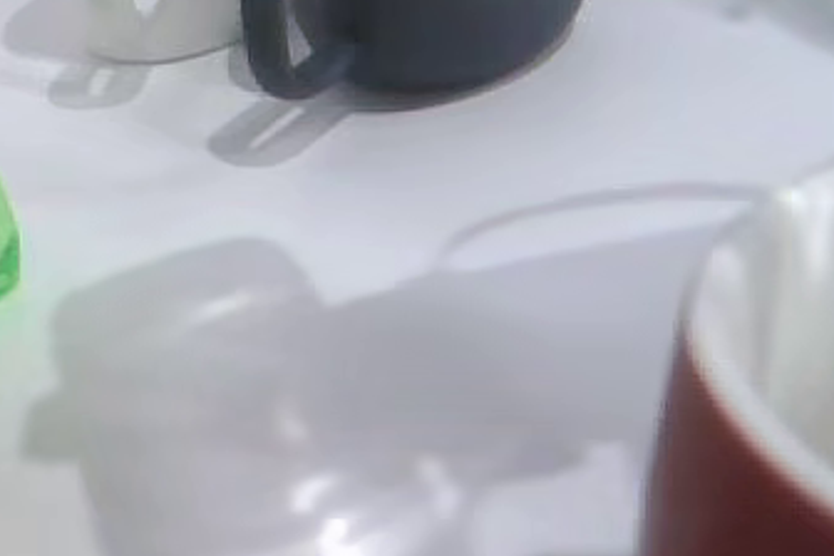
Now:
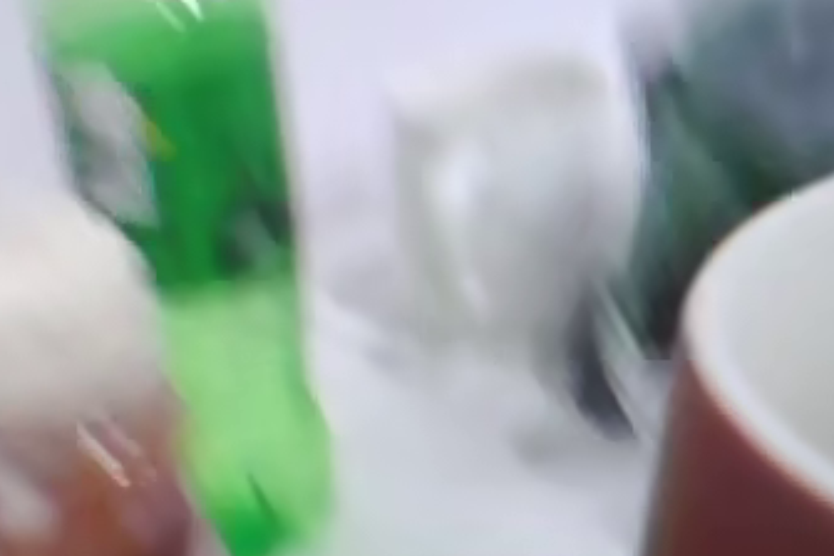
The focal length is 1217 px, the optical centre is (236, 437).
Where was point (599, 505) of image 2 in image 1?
[300, 177]
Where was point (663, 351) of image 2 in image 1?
out of view
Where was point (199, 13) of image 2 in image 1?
out of view
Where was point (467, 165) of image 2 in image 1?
out of view
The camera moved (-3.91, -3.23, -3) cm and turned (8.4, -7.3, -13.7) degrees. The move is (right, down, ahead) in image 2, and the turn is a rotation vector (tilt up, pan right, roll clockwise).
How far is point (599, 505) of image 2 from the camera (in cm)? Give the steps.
Same point in image 1: (300, 177)
Lens distortion: small
With the camera's turn undone = (300, 177) rotated by (-8.4, 7.3, 13.7) degrees = (492, 396)
Shift in y = 396 - 505 = -109 px
Pixels from centre = 396 - 437 = -41 px
Depth = (focal length * move down - pixels from centre * move ahead) / shift = (1217 * (-3.23) - (-41) * (-3)) / (-109) = (-3930.91 - 123) / (-109) = -4053.91 / (-109) = 37.2 cm
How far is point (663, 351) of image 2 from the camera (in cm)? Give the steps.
Same point in image 1: out of view, so can't triangulate
Estimated depth ≈ 37.2 cm
